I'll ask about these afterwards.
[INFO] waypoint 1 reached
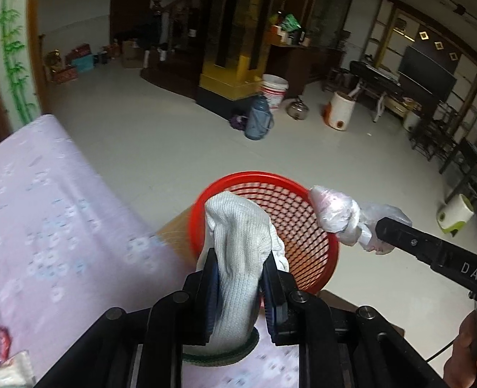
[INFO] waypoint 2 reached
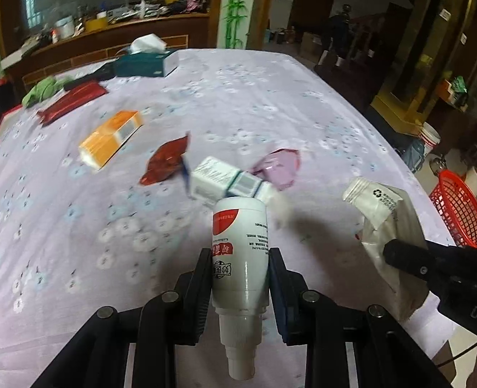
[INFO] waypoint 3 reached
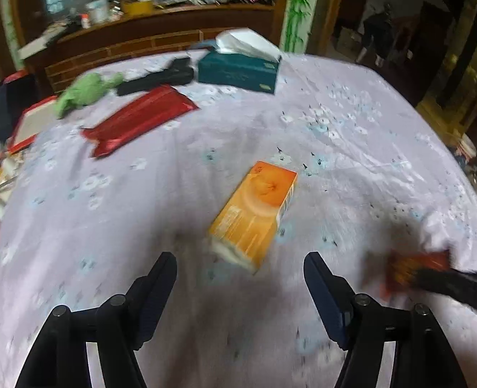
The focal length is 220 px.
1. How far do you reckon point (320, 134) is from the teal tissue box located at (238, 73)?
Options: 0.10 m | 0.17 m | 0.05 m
0.17 m
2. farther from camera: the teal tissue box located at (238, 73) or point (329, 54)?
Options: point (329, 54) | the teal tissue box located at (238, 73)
point (329, 54)
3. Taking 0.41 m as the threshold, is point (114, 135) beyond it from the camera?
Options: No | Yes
No
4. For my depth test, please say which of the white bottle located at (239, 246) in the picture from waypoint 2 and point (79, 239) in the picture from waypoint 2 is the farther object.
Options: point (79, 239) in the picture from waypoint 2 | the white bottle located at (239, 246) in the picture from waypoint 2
point (79, 239) in the picture from waypoint 2
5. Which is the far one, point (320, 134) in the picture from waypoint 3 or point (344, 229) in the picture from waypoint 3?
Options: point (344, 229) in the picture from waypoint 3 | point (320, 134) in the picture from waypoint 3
point (320, 134) in the picture from waypoint 3
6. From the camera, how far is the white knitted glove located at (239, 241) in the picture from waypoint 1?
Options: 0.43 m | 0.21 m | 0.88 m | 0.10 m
0.10 m
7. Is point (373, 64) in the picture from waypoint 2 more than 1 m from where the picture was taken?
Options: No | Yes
Yes
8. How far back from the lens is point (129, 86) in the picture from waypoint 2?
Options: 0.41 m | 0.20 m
0.41 m
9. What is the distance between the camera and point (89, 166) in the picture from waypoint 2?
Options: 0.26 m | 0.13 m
0.26 m
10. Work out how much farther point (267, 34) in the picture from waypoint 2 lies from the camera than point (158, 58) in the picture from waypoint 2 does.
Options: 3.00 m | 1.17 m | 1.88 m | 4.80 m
3.00 m
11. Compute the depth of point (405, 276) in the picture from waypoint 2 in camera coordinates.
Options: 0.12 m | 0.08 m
0.12 m
